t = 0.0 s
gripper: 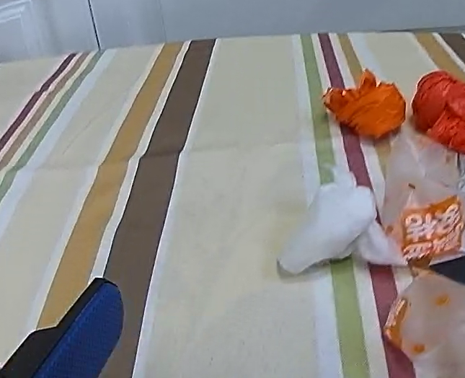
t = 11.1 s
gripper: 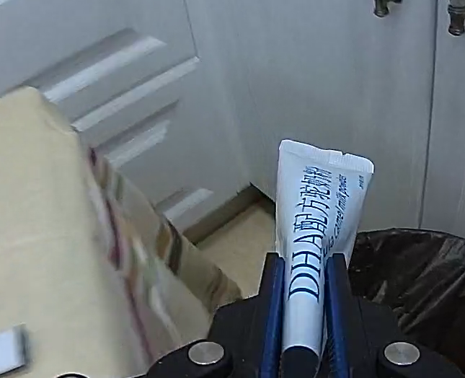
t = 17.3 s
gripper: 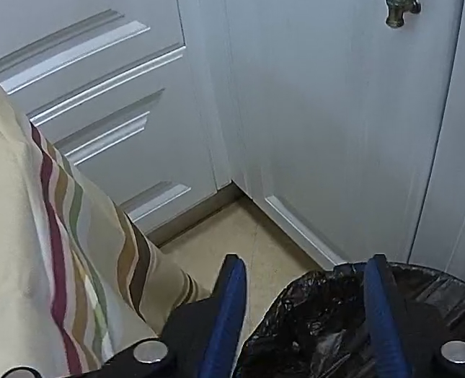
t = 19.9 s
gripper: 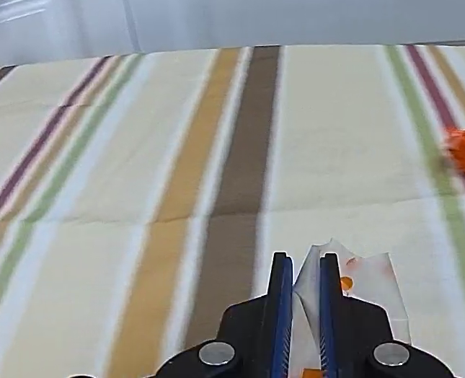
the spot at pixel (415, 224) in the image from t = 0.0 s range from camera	21 cm
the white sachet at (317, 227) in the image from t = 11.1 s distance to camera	13 cm
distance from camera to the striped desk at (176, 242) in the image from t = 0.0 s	26 cm
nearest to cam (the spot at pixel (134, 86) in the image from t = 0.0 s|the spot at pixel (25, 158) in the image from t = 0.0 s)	The spot at pixel (25, 158) in the image from t = 0.0 s
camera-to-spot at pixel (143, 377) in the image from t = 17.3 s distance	8 cm
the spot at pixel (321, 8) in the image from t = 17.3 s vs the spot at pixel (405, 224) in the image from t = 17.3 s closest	The spot at pixel (321, 8) in the image from t = 17.3 s
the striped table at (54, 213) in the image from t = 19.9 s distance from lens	26 cm
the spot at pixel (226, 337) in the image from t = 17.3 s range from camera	10 cm
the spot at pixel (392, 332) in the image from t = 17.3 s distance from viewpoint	8 cm
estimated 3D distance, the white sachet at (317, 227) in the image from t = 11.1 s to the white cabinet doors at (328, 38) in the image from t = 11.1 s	39 cm
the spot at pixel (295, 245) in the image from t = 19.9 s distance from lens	22 cm
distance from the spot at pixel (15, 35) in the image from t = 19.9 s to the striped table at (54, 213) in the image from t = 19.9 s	33 cm
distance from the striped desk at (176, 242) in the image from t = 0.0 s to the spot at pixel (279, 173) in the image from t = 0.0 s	8 cm
